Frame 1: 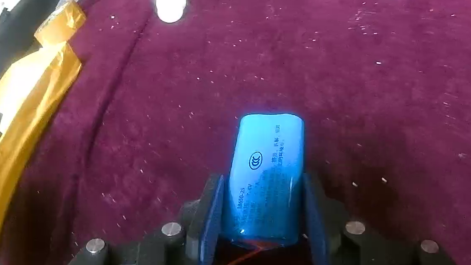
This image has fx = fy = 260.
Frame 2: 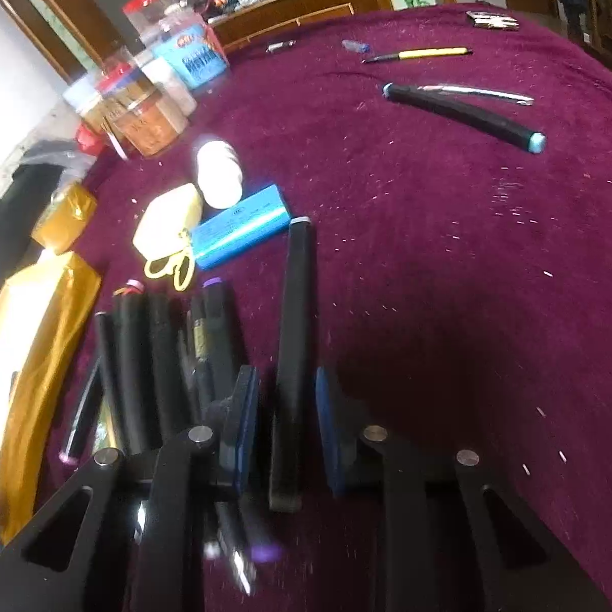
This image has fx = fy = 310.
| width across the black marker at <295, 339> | 1.7 centimetres |
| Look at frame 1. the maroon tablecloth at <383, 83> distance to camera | 15.1 centimetres |
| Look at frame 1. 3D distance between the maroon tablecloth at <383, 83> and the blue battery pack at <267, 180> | 9.8 centimetres |
